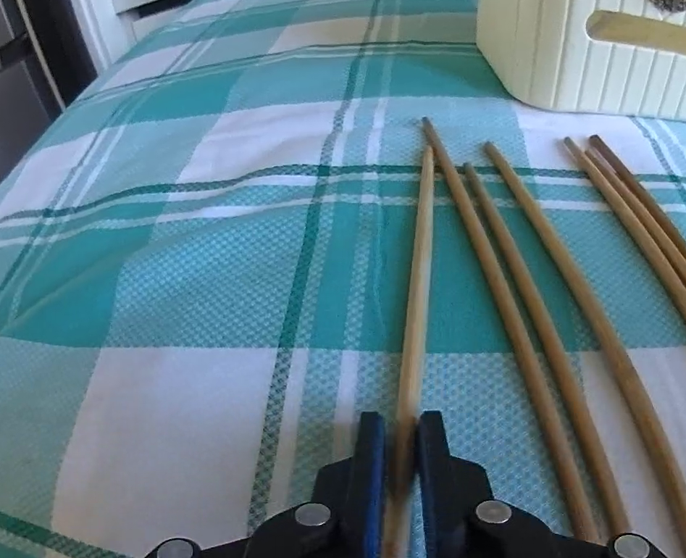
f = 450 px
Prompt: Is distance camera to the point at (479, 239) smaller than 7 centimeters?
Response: no

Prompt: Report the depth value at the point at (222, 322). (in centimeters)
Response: 15.8 centimeters, roughly.

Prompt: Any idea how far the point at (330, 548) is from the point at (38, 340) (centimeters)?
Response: roughly 16.8 centimeters

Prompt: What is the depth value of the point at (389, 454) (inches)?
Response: Maybe 4.7 inches.

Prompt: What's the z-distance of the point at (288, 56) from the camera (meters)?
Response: Its depth is about 0.311 meters.

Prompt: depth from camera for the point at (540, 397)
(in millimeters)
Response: Roughly 121 millimeters.

